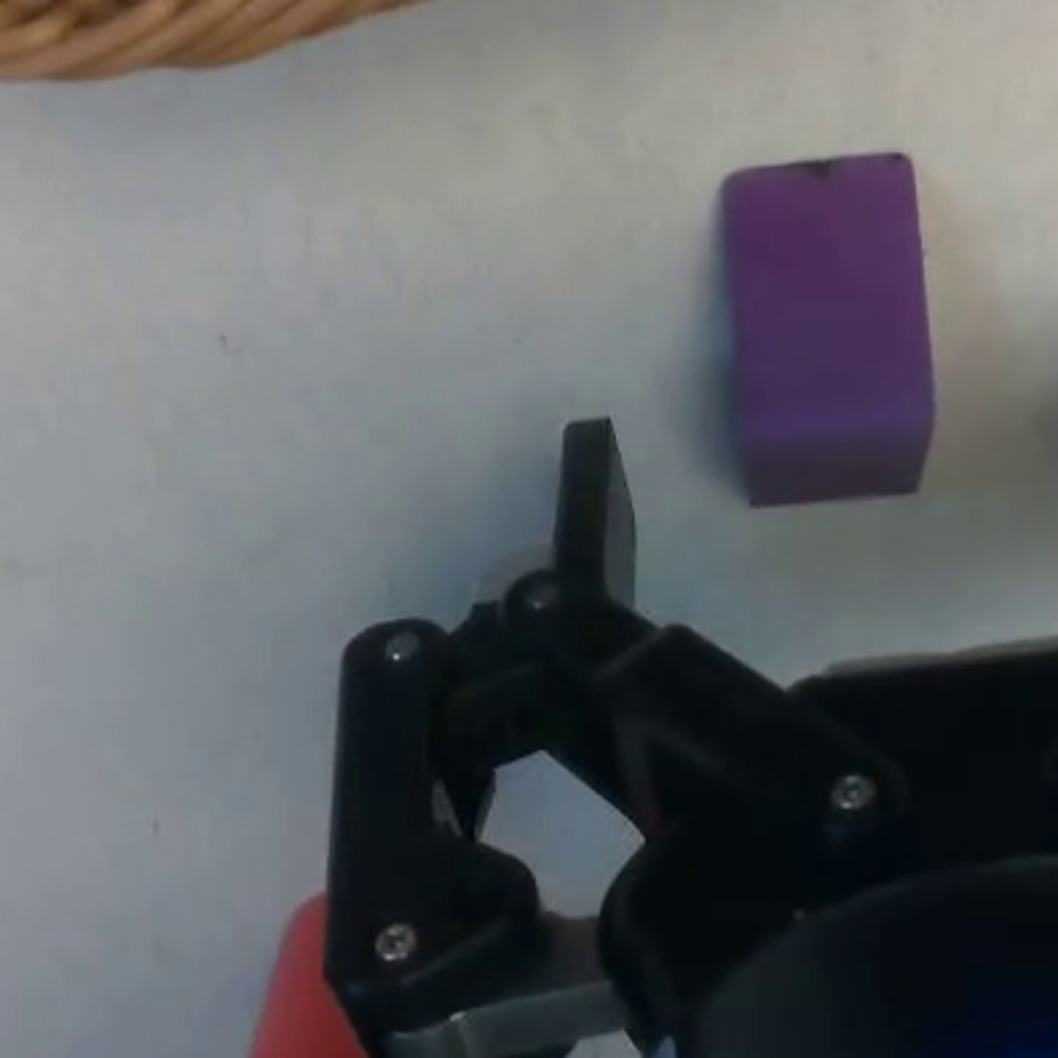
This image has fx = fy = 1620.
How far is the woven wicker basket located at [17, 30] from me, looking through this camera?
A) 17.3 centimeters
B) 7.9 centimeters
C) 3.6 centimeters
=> A
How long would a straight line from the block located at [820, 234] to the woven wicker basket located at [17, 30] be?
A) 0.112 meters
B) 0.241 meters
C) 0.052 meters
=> A
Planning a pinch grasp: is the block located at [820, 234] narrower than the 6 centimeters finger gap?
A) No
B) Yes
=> B
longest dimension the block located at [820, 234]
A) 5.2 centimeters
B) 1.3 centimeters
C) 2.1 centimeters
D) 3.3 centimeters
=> A
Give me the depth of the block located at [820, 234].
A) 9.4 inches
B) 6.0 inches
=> A
